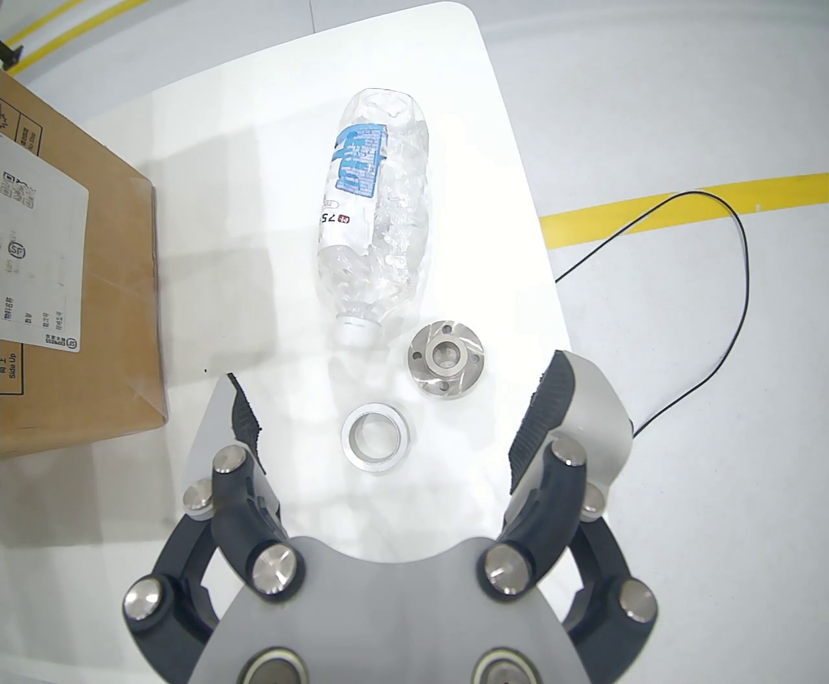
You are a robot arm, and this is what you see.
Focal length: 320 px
Operator: Let's figure out how wide the crushed plastic bottle is.
Robot: ~2.9 inches
Operator: I want to know how far the metal flange is from the camera.
Robot: ~9.4 inches
Operator: So how far away from us is the crushed plastic bottle in this picture?
Robot: ~8.4 inches
Operator: How much length does the crushed plastic bottle have?
Robot: ~6.3 inches
Operator: what's the real distance the crushed plastic bottle at (x=376, y=214) to the metal flange at (x=447, y=358)
Robot: ~4.5 inches
